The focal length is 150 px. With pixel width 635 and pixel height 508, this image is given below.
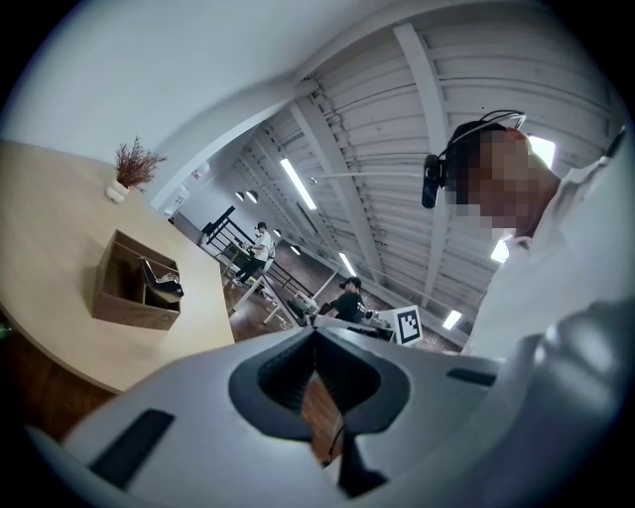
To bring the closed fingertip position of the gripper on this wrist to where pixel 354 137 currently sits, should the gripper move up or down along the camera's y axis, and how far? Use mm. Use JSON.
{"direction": "up", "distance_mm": 1574}

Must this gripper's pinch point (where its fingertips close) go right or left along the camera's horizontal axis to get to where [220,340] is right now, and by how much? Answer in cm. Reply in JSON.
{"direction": "left", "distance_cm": 30.8}

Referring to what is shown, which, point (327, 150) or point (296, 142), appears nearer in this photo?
point (327, 150)

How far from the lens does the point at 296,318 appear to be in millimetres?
1402

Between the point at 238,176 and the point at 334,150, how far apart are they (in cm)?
329.8

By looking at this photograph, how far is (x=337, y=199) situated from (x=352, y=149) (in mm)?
1298

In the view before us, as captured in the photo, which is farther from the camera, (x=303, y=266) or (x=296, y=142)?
(x=303, y=266)

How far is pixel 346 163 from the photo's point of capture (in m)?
2.099

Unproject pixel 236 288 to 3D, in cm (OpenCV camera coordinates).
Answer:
(-155.1, 67.3, 267.2)

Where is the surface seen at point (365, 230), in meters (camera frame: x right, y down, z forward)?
(0.997, -0.469, 2.945)

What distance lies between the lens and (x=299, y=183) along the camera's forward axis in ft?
8.052

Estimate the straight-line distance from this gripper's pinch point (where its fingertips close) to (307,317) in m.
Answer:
1.473

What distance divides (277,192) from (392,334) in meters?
4.467

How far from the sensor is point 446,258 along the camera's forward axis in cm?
201.5

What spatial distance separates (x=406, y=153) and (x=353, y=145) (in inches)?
28.59

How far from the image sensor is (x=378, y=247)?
3.403 m

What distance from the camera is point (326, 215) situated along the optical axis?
401.0 cm

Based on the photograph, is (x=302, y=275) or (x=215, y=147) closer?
(x=215, y=147)

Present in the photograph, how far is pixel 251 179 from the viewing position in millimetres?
4000

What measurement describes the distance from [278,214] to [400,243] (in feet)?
11.361

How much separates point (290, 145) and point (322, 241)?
8.937 feet

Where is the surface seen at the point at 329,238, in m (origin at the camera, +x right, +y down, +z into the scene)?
(0.402, -0.456, 4.488)

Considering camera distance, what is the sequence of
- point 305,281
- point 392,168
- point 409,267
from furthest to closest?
1. point 305,281
2. point 409,267
3. point 392,168

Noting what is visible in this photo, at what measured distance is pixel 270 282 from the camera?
76.98 inches

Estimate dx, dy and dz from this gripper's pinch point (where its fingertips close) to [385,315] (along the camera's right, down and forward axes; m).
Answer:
(0.114, 0.056, 0.132)

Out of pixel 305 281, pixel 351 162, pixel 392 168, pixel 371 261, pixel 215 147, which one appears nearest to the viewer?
pixel 215 147

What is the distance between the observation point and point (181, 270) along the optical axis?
0.497 metres
